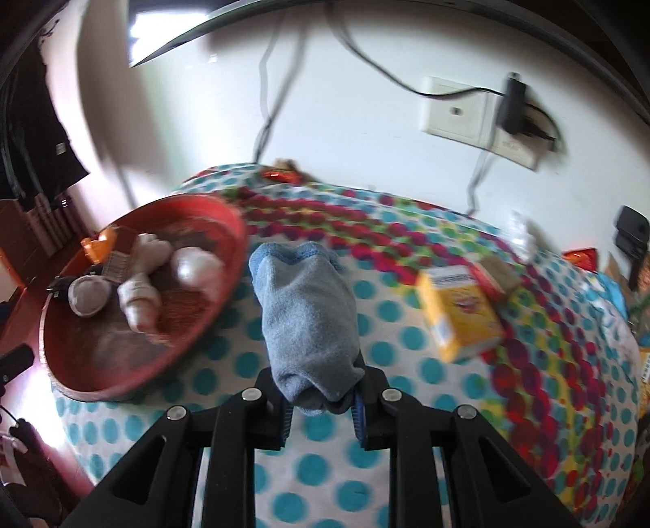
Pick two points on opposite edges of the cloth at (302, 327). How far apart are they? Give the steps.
True size ≈ 3.8 cm
Opposite edges: (264, 336), (356, 317)
Size in pixels = √((356 − 264)² + (336 − 317)²) = 94 px
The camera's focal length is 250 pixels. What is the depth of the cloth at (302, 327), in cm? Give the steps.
Depth = focal length × true size ÷ size in pixels = 250 × 3.8 ÷ 94 = 10.1 cm
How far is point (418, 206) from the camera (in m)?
0.344
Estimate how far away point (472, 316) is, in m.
0.181
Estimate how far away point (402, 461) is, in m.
0.050
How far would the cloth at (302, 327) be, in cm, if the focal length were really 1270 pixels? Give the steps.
Depth = focal length × true size ÷ size in pixels = 1270 × 3.8 ÷ 94 = 51.3 cm
